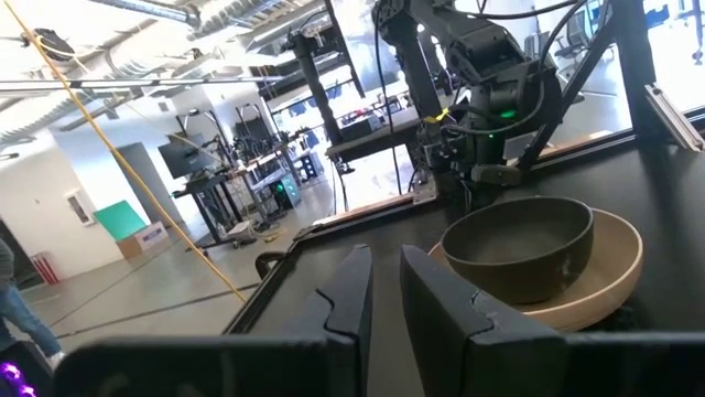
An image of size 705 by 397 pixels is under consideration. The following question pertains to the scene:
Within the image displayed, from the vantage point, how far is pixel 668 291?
321 millimetres

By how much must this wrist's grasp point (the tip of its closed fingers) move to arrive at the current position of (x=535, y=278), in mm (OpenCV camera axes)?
(150, 49, 204)

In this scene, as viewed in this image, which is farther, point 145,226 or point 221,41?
point 145,226

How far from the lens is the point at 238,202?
5445 mm

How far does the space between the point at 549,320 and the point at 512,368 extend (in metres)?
0.288

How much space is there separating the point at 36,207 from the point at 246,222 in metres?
3.516

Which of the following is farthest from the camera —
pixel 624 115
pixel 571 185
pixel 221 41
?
pixel 221 41

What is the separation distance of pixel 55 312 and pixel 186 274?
1999 millimetres

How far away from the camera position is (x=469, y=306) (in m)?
0.068

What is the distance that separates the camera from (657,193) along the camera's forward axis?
472 millimetres

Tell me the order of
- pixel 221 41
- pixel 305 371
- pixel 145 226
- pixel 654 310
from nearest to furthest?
pixel 305 371, pixel 654 310, pixel 221 41, pixel 145 226

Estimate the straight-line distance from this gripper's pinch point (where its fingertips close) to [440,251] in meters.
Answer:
0.355

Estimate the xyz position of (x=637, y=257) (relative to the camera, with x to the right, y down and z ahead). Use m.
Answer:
(0.235, 0.046, 0.293)

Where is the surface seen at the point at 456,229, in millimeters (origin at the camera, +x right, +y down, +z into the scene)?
(123, 34, 432)

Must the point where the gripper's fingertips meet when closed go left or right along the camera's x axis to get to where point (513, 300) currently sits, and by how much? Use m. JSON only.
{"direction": "right", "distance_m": 0.139}

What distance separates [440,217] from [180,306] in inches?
145.44

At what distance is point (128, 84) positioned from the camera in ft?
16.486

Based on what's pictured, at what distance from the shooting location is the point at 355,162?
1.406 metres

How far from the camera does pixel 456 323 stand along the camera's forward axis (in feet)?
0.209

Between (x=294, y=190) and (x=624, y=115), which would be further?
(x=294, y=190)

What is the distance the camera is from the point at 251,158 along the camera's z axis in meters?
5.452

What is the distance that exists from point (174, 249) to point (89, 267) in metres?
1.596

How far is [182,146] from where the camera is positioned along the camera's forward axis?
502.8 centimetres

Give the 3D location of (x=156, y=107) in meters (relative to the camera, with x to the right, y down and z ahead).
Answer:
(-3.060, -1.456, 5.461)

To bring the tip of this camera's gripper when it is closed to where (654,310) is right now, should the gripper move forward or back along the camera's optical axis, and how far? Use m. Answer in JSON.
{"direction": "forward", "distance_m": 0.199}

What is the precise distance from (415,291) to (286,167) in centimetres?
570.3

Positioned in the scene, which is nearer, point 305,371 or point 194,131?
point 305,371
